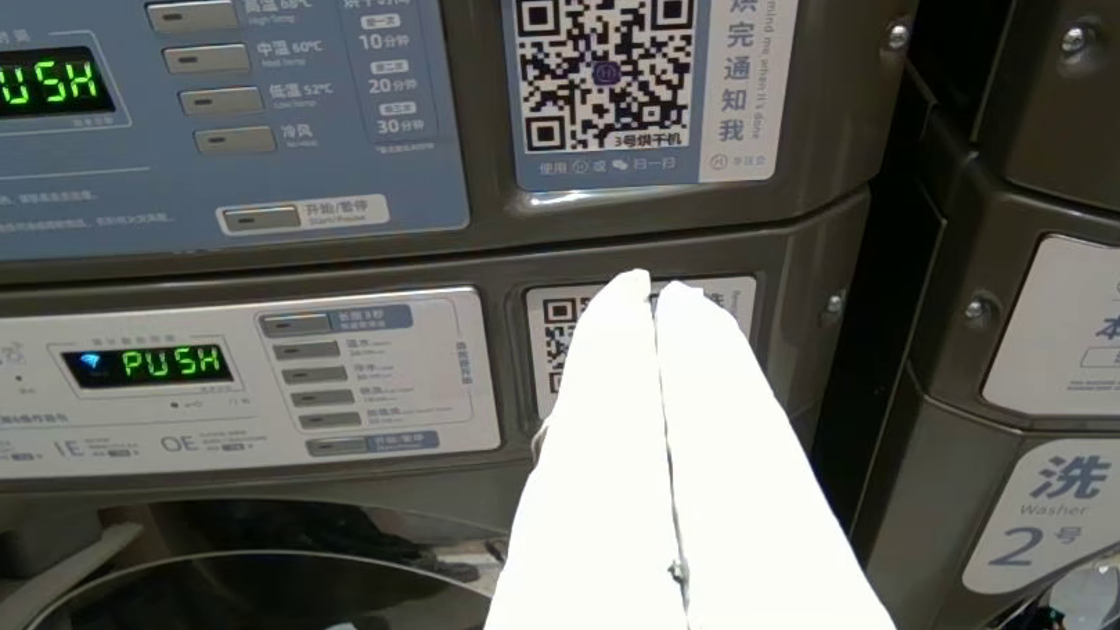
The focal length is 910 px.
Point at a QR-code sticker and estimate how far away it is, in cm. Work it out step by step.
Position in the image: (602, 40)
Edges: (519, 73), (695, 66)
Size in the image = √((695 − 519)² + (73 − 66)²) = 176 px
Actual size ≈ 6.1 cm
Distance = focal length × actual size / size in the image = 910 × 6.1 / 176 = 31.5 cm
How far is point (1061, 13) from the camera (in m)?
0.33
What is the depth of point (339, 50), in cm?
29.6
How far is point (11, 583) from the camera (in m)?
0.56
